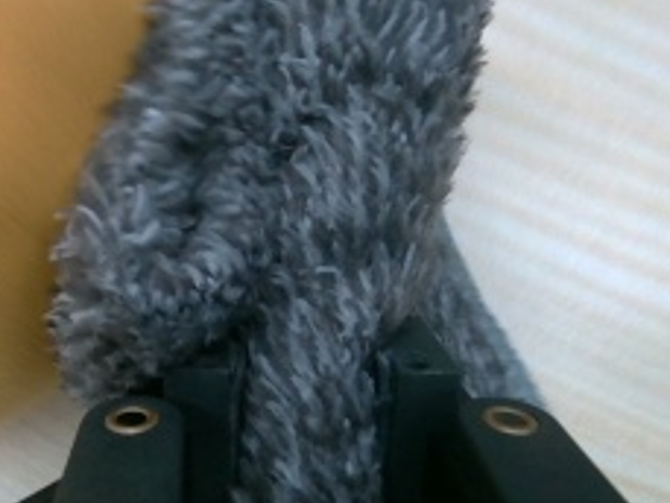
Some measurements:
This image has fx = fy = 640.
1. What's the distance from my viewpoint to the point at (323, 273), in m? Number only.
0.081
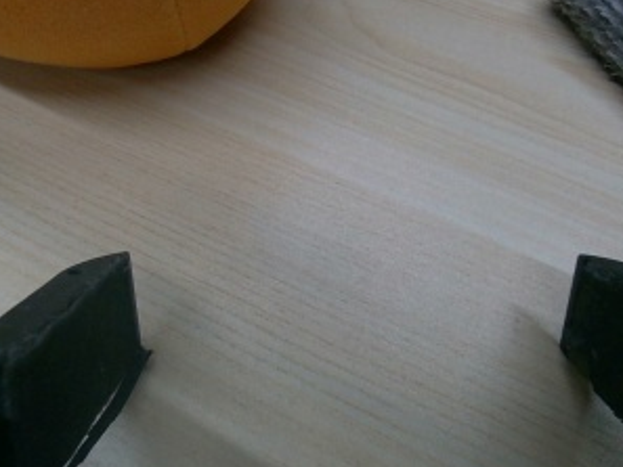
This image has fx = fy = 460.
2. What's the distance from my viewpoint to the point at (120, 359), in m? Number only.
0.075
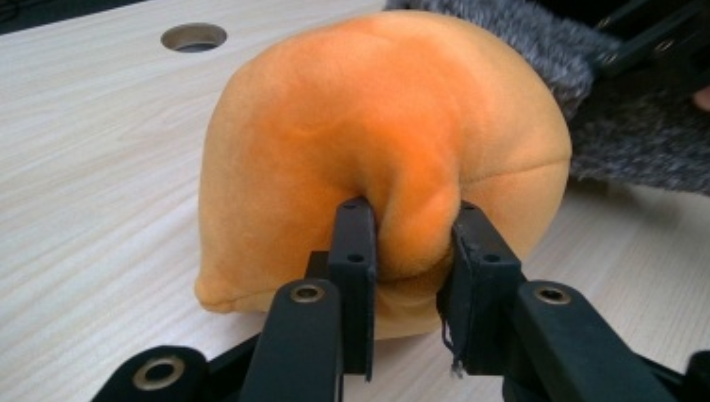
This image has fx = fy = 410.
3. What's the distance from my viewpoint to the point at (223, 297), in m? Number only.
0.140
